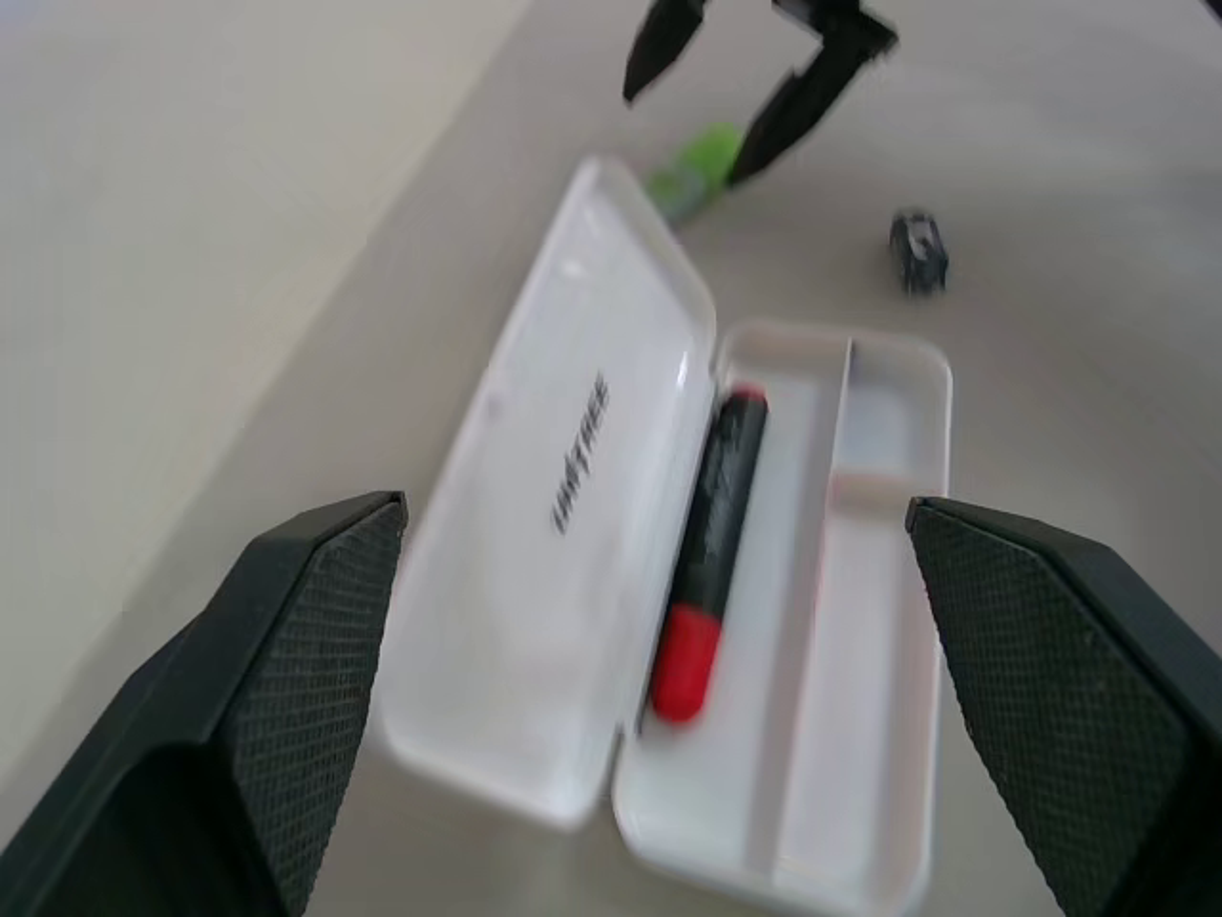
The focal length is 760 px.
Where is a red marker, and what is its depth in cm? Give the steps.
Location: (732, 449)
Edges: (681, 548), (733, 559)
Span in pixels = √((733 − 681)² + (559 − 548)²) = 53 px
Actual span ≈ 1.8 cm
Distance from the camera = focal length × actual span / span in pixels = 760 × 1.8 / 53 = 25.8 cm
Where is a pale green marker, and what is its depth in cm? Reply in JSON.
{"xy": [690, 182], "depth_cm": 35.7}
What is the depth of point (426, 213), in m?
0.392
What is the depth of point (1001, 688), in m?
0.080
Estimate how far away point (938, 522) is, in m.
0.097
